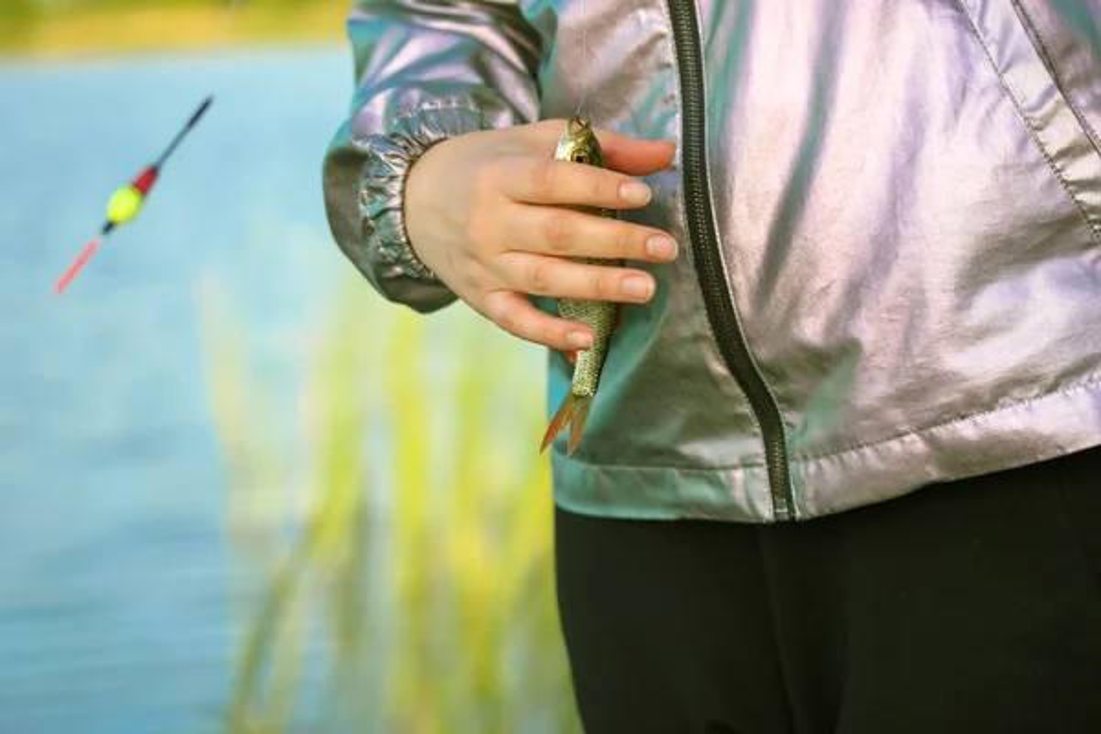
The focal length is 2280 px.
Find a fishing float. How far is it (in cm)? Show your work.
Location: (129, 199)
Edge pixels: (55, 294), (211, 96)
Size in pixels = sqrt((211 - 55)^2 + (294 - 96)^2) = 252 px
Actual size: about 11.0 cm
Distance = focal length * actual size / size in pixels = 2280 * 11.0 / 252 = 99.5 cm
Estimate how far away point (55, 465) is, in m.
1.301
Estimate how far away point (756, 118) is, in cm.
63.2
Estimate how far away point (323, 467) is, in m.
1.294
